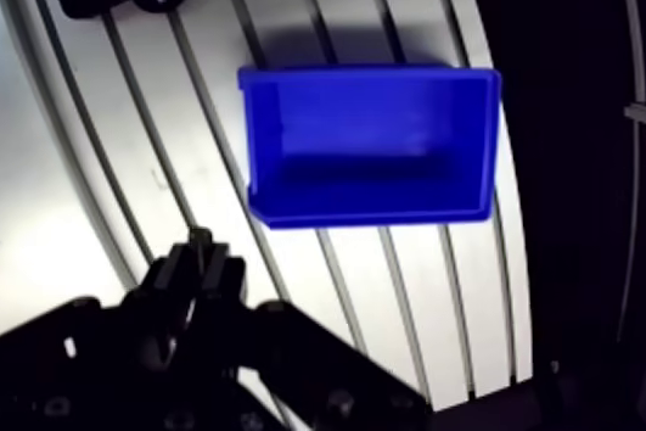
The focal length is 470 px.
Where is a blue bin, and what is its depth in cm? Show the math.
Location: (372, 135)
Endpoints: (248, 148), (496, 142)
Size in pixels = sqrt((496 - 248)^2 + (148 - 142)^2) = 248 px
True size ≈ 17.0 cm
Depth = focal length * true size / size in pixels = 470 * 17.0 / 248 = 32.2 cm
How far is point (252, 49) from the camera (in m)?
0.336
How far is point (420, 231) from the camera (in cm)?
38.1
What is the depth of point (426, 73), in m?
0.266
